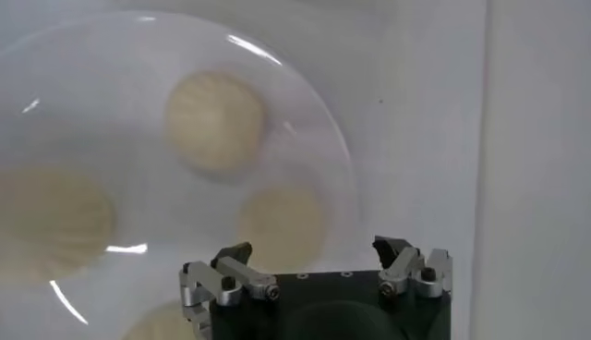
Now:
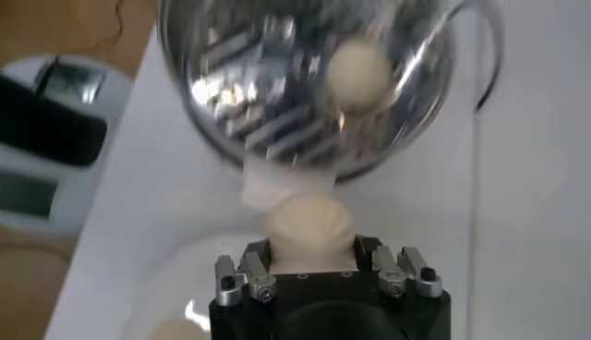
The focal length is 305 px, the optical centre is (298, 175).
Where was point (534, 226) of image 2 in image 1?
[548, 67]
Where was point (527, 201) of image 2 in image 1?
[544, 37]
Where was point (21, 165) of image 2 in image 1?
out of view
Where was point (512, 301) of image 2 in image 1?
[525, 152]
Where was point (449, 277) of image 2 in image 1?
[463, 123]
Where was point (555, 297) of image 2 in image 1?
[562, 147]
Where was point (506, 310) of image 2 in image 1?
[519, 162]
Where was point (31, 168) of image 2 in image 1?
out of view
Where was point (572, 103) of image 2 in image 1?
out of view
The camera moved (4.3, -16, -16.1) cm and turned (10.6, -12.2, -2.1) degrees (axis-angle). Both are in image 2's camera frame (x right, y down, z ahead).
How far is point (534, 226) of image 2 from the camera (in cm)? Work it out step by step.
Same point in image 1: (548, 67)
Lens distortion: small
With the camera's turn undone = (548, 67) rotated by (-10.6, 12.2, 2.1) degrees = (667, 122)
Parallax in x = 667 - 534 = 133 px
Pixels from centre = 667 - 298 = 369 px
Depth = (focal length * move right - pixels from centre * move ahead) / parallax = (305 * 4.3 - 369 * (-16.1)) / 133 = (1311.5 - (-5940.9)) / 133 = 7252.4 / 133 = 54.5 cm
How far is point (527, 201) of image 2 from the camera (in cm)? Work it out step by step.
Same point in image 1: (544, 37)
Lens distortion: small
With the camera's turn undone = (544, 37) rotated by (-10.6, 12.2, 2.1) degrees = (656, 89)
Parallax in x = 656 - 527 = 129 px
Pixels from centre = 656 - 298 = 358 px
Depth = (focal length * move right - pixels from centre * move ahead) / parallax = (305 * 4.3 - 358 * (-16.1)) / 129 = (1311.5 - (-5763.8)) / 129 = 7075.3 / 129 = 54.8 cm
